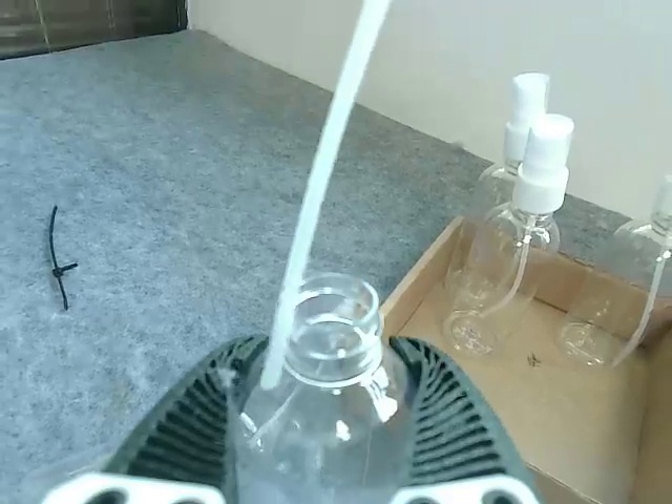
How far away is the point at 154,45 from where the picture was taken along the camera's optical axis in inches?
24.70

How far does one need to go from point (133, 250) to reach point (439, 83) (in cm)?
33.7

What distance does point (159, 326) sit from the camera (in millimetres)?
277

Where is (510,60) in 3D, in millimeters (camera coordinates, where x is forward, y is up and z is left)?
(434, 176, -148)

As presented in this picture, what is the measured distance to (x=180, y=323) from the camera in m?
0.28

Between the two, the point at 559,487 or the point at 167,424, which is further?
the point at 559,487

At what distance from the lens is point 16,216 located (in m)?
0.34

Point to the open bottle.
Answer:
[331, 358]

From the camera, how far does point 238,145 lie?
17.78 inches

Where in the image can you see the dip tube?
(327, 158)

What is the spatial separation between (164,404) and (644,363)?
0.30 metres

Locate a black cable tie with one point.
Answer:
(59, 271)

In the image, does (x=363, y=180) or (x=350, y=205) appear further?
(x=363, y=180)

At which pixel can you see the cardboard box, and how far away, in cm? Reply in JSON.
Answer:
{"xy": [525, 421], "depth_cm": 25.4}

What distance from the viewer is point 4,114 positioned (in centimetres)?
44.7

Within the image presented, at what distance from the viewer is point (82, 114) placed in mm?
463

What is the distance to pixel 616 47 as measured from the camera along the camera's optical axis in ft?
1.24

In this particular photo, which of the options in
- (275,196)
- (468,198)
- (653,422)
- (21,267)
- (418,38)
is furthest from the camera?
(418,38)

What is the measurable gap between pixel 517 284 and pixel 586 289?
75mm

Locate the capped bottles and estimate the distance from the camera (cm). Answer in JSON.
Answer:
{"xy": [543, 158], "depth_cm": 20.3}

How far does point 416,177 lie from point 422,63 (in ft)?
0.44

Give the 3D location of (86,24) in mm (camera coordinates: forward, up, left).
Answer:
(624, 301, 345)
